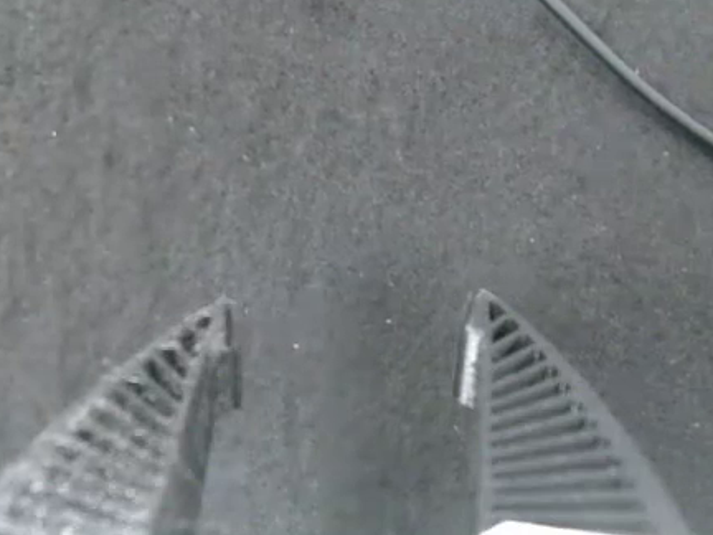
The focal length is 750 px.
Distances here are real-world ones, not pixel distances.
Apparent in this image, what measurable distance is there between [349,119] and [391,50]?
21mm

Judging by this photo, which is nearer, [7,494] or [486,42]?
[7,494]

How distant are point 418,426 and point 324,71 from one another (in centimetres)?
8.4

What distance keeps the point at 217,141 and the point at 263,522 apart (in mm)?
84

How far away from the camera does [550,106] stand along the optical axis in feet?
0.58

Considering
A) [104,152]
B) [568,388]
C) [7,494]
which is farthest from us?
[104,152]

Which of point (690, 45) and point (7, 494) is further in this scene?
point (690, 45)

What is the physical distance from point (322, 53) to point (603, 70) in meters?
0.07

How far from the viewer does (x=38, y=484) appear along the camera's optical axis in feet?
0.29

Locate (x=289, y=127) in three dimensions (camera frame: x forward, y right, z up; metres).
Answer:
(0.173, -0.016, 0.033)

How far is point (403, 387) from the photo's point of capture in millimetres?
164

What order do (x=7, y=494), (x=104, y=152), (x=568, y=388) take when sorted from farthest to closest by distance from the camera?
(x=104, y=152) > (x=568, y=388) > (x=7, y=494)

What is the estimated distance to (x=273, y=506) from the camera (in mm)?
157

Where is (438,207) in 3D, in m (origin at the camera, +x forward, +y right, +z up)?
(0.172, 0.019, 0.014)

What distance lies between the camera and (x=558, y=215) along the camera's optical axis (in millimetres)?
173

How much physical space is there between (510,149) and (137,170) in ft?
0.28

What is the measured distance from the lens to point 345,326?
6.50 inches

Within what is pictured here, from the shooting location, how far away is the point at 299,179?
0.17 meters

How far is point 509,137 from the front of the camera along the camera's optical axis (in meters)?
0.18

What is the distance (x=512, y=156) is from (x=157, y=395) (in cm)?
10.5

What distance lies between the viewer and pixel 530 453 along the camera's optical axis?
9.9 centimetres

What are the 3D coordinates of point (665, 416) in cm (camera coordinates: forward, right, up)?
(16.6, 6.5, -3.1)
